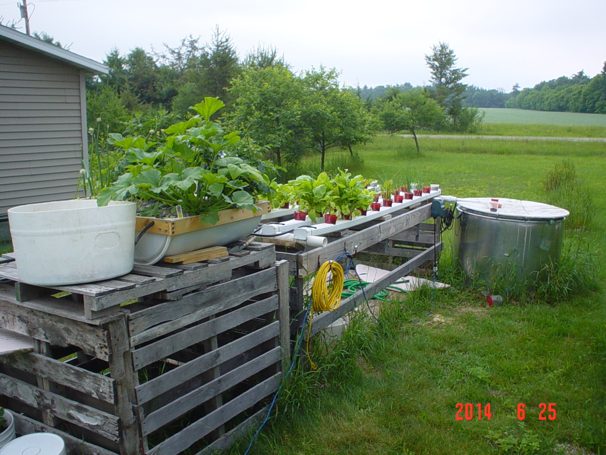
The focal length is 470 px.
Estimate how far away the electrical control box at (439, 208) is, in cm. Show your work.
Edges: (437, 198), (437, 217)
Real size: about 21.6 cm
Apparent size = 217 - 198 = 19 px
Distance = focal length * real size / apparent size = 470 * 21.6 / 19 = 534.3 cm
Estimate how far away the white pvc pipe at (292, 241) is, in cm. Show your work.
Edges: (268, 239), (327, 239)
Real size: about 40.0 cm
Apparent size = 327 - 268 = 59 px
Distance = focal length * real size / apparent size = 470 * 40.0 / 59 = 318.6 cm
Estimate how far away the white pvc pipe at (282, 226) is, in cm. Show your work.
Edges: (253, 232), (312, 223)
Real size: about 42.4 cm
Apparent size = sqrt((312 - 253)^2 + (232 - 223)^2) = 60 px
Distance = focal length * real size / apparent size = 470 * 42.4 / 60 = 332.1 cm
